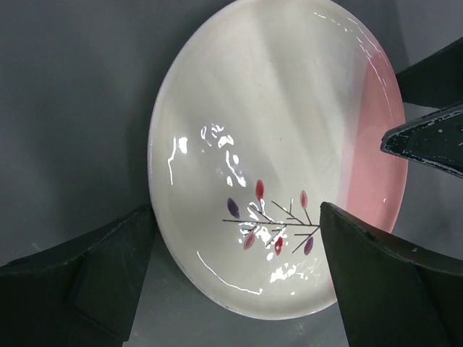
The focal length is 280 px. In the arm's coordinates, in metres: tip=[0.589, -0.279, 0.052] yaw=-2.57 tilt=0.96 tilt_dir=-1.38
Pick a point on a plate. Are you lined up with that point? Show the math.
Plate: at (268, 137)
Going straight down, the gripper lands at: (227, 207)
Gap right in the picture ≈ 0.026 m
Gap up in the picture ≈ 0.040 m
Picture right, in the arm's axes = (cos(yaw), sin(yaw)) = (cos(-2.57), sin(-2.57)) = (-0.841, -0.541)
Picture up, in the arm's axes = (-sin(yaw), cos(yaw)) = (0.541, -0.841)
Move = gap right × picture right + gap up × picture up = 0.026 × (-0.841, -0.541) + 0.040 × (0.541, -0.841) = (0.000, -0.048) m
New position = tip + move = (0.589, -0.279) + (0.000, -0.048) = (0.589, -0.327) m
Length of the move = √(0.000² + (-0.048)²) = 0.048 m
Lined up (within 0.02 m)? 0.048 ≥ 0.02, so no
